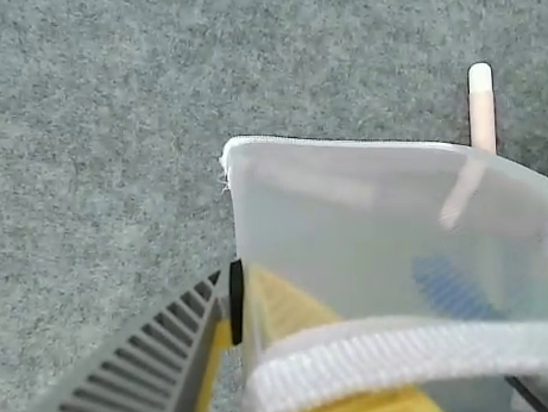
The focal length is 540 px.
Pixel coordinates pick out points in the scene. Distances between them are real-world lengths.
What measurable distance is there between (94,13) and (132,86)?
42 mm

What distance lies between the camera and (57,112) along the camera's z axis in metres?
0.27

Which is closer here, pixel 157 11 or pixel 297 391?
pixel 297 391

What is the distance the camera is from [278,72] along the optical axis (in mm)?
272

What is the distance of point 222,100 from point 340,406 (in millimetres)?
216

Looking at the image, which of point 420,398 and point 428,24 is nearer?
point 420,398

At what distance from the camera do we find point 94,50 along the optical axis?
271 mm

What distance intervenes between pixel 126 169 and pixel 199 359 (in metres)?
0.20

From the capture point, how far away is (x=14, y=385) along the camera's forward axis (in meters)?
0.26

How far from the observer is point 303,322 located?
0.308 feet

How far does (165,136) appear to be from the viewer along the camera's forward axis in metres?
0.27

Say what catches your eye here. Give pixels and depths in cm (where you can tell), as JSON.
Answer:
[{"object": "table", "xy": [76, 93], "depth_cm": 27.0}, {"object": "pen", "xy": [482, 106], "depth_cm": 28.1}, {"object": "pouch", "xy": [375, 223]}]

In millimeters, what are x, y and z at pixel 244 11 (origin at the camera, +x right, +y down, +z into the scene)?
(-15, -98, 271)

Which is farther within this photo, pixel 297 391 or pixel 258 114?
pixel 258 114

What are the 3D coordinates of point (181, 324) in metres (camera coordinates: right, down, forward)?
(-0.015, 0.020, 0.090)

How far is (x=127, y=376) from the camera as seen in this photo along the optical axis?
0.08 m

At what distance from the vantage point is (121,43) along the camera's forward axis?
27.1 cm

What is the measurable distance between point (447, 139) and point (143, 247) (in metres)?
0.17
